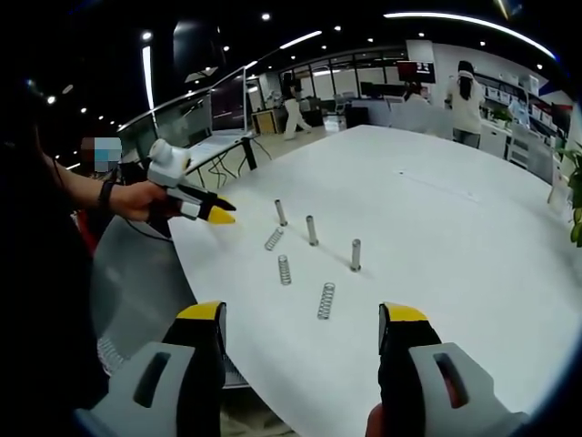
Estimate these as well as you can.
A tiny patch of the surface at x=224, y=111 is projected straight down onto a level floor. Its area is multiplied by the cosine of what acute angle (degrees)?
78
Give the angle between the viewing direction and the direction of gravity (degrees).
55
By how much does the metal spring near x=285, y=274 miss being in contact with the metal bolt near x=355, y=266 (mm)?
94
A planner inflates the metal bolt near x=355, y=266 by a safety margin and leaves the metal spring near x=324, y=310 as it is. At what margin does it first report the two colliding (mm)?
37
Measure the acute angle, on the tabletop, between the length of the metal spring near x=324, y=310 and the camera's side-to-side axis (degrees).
72
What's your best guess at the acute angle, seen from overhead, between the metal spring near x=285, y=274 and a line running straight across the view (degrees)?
83
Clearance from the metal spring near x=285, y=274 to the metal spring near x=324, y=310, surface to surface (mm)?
54
